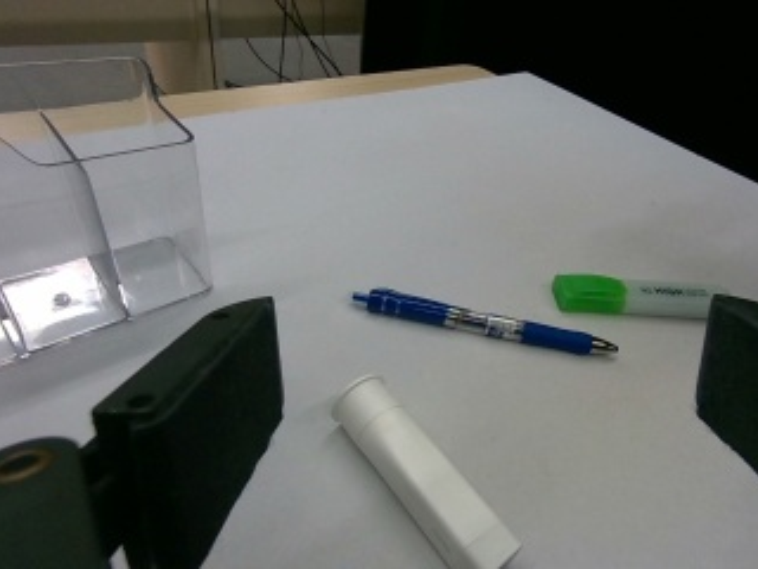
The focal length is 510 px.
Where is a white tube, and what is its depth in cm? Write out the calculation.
Pixel: (472, 539)
Endpoints: (398, 499), (446, 457)
Span in the image = sqrt((446 - 398)^2 + (499 - 457)^2) = 64 px
Physical span ≈ 2.3 cm
Distance from the camera = focal length * physical span / span in the image = 510 * 2.3 / 64 = 18.3 cm
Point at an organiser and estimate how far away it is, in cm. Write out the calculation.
Pixel: (79, 252)
Endpoints: (65, 62), (80, 332)
Span in the image = sqrt((80 - 65)^2 + (332 - 62)^2) = 270 px
Physical span ≈ 12.1 cm
Distance from the camera = focal length * physical span / span in the image = 510 * 12.1 / 270 = 22.9 cm
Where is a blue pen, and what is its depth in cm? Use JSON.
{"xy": [384, 302], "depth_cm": 27.6}
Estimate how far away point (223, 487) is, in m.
0.075
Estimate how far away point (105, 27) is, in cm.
136.0
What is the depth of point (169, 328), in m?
0.246
